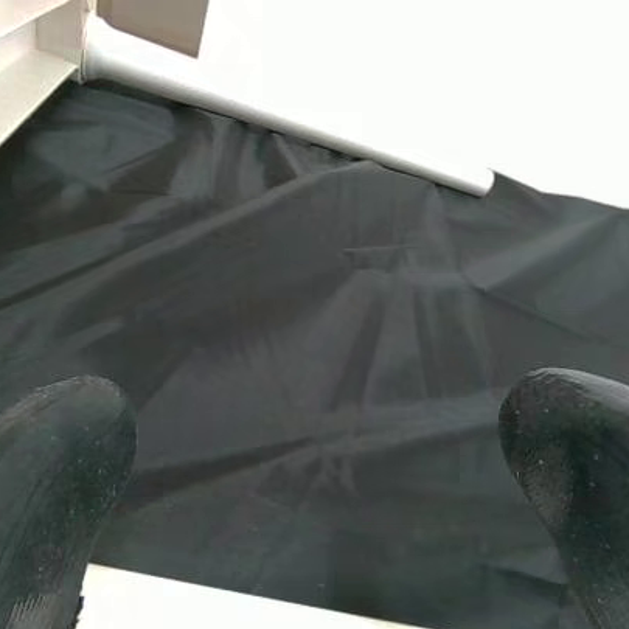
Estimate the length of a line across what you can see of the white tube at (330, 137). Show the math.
Real size: about 37.9 cm
Edges: (84, 45), (482, 195)
Size in the image = sqrt((482 - 84)^2 + (195 - 45)^2) = 425 px
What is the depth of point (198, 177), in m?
0.437
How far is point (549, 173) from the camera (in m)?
0.671
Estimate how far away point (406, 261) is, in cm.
42.7
